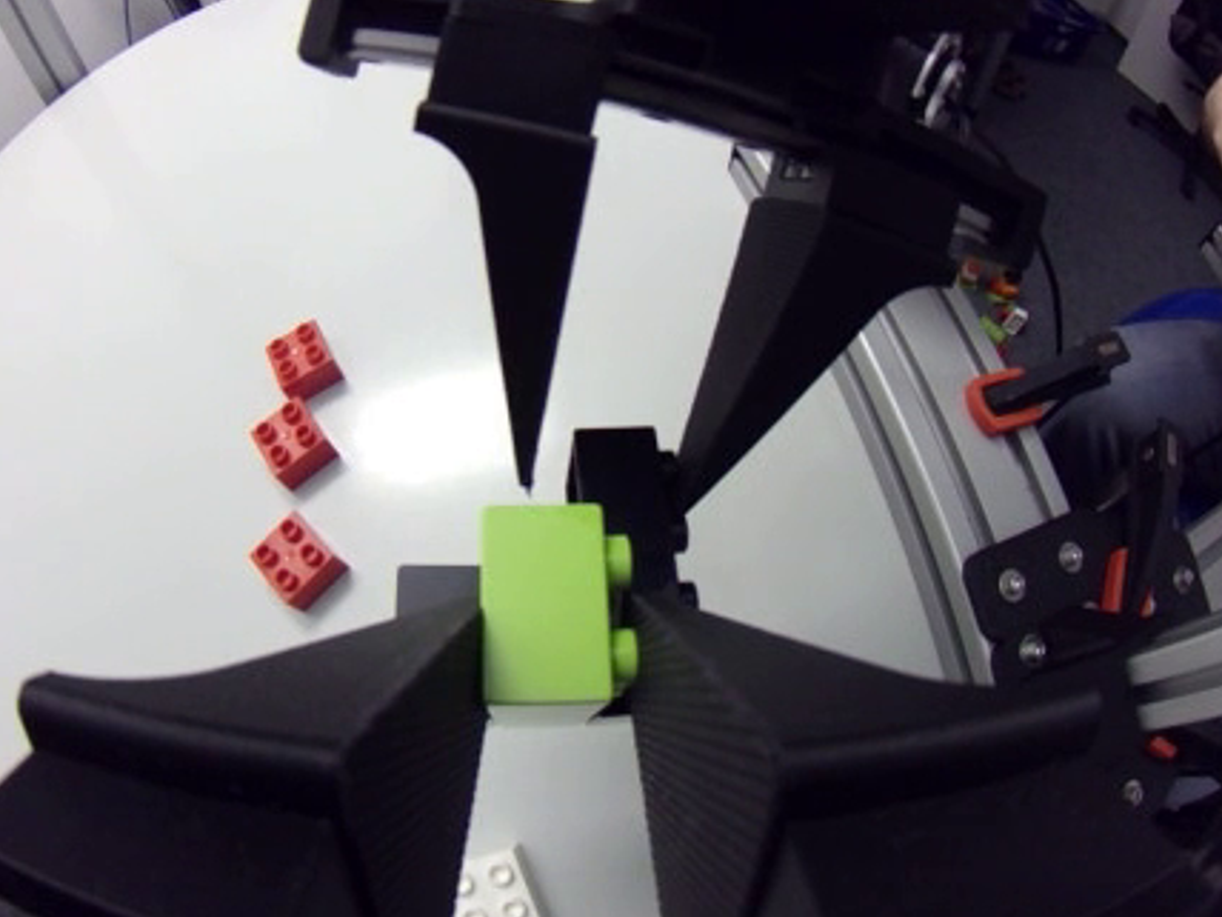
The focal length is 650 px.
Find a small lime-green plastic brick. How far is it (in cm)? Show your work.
Location: (558, 652)
Edges: (484, 607), (609, 601)
Size in pixels = √((609 − 484)² + (607 − 601)²) = 125 px
True size ≈ 2.1 cm
Depth = focal length × true size / size in pixels = 650 × 2.1 / 125 = 10.9 cm
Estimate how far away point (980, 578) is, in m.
0.22
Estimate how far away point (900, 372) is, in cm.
26.8
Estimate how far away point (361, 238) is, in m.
0.37
